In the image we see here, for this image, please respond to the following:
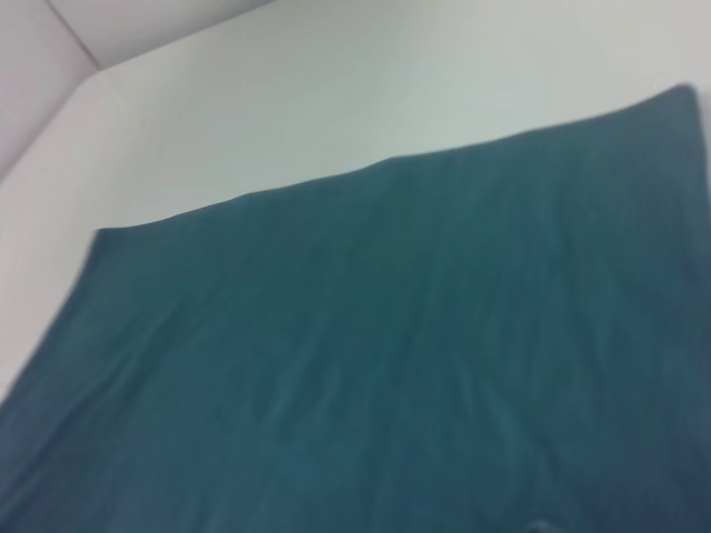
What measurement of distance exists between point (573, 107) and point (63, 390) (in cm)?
44.4

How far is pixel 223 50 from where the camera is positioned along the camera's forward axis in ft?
3.01

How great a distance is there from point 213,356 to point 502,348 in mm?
215

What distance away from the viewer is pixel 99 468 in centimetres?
45.6

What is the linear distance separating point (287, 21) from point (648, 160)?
0.59 metres

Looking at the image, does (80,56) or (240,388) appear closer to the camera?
(240,388)

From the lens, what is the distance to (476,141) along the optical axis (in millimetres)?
502

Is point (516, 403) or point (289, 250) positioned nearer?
point (516, 403)

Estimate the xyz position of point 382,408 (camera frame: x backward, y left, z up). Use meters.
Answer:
(-0.377, -0.011, -0.078)

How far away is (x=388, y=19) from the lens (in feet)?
2.37

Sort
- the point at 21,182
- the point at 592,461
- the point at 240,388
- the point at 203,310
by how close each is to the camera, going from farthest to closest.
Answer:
the point at 21,182 > the point at 203,310 > the point at 240,388 > the point at 592,461

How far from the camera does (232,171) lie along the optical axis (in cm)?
66.6

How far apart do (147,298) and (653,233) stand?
40.3 centimetres

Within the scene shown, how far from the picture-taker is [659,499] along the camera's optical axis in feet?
0.91

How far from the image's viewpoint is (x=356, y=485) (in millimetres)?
350

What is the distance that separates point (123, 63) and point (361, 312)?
85.8 centimetres

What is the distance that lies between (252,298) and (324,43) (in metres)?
0.38

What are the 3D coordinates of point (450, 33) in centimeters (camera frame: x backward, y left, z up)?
(-63.2, -8.2, 22.0)

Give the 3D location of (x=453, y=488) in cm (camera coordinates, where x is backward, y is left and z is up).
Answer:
(-32.4, -4.4, -10.5)

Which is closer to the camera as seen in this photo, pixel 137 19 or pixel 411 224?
pixel 411 224

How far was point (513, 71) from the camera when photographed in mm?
539

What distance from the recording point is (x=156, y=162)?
772mm

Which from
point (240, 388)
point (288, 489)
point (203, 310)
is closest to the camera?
point (288, 489)
